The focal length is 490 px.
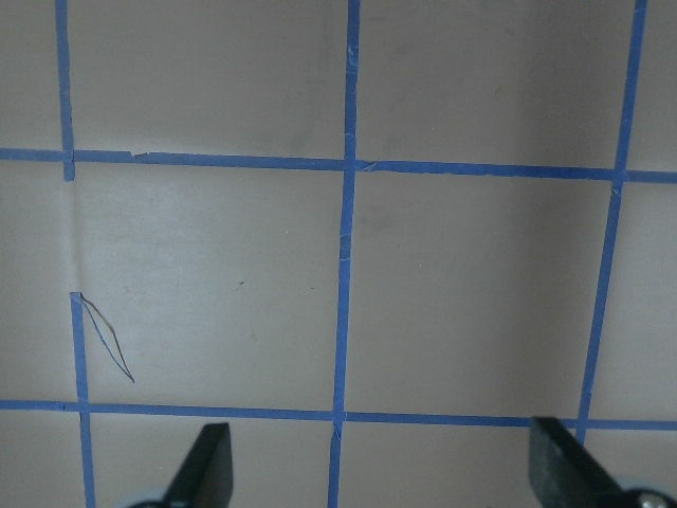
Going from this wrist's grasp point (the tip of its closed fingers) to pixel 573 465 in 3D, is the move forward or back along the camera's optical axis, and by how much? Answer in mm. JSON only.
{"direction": "back", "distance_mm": 43}

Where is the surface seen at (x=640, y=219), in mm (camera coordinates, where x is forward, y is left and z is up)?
(443, -270, 31)

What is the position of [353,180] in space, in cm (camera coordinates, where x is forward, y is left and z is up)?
(43.5, -1.2, 6.5)

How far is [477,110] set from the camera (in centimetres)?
42.4

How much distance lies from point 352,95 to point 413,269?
0.533 ft

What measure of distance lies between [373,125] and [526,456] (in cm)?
35.5

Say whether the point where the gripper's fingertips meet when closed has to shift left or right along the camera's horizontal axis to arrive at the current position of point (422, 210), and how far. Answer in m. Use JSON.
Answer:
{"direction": "right", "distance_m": 0.061}

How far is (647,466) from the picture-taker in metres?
0.491

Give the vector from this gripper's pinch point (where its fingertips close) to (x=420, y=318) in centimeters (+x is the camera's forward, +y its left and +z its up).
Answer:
(30.0, -6.3, -0.2)

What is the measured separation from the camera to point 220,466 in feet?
0.436

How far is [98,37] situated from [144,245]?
0.587 feet

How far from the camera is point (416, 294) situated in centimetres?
45.6

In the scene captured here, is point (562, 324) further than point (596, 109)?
Yes

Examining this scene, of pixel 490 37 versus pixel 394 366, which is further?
pixel 394 366

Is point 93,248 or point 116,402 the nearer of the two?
point 93,248

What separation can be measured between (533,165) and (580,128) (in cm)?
5.0

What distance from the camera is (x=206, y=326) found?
462 mm

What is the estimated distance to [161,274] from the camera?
0.452m

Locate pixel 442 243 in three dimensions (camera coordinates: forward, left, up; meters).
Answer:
(0.447, -0.092, 0.009)

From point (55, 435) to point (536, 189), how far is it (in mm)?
515

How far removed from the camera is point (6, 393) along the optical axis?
0.475 metres

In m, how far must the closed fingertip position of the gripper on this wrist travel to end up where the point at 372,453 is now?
0.356

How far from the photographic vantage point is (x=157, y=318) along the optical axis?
46.0 centimetres

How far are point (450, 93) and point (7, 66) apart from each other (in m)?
0.378

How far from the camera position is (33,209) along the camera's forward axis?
0.440 m
